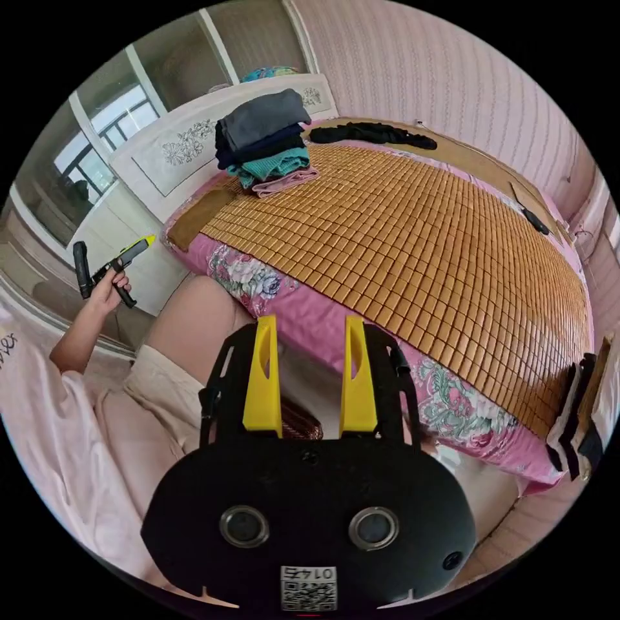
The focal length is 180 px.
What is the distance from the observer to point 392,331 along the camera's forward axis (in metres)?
0.294

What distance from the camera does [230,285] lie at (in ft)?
1.455

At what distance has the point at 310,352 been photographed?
1.110 ft

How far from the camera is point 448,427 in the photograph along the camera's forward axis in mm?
219

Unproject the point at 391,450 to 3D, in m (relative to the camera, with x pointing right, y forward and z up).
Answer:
(0.026, 0.044, -0.042)

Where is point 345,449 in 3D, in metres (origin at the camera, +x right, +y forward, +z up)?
(0.011, 0.045, -0.041)

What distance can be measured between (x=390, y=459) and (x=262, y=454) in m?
0.039

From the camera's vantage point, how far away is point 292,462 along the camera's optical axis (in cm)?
4.3

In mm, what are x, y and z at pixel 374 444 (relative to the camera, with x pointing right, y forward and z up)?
(21, 46, -41)

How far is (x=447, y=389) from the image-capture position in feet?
0.764

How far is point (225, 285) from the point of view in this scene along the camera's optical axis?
0.454m

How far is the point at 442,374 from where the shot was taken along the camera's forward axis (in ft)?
0.802

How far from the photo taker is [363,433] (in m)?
0.056
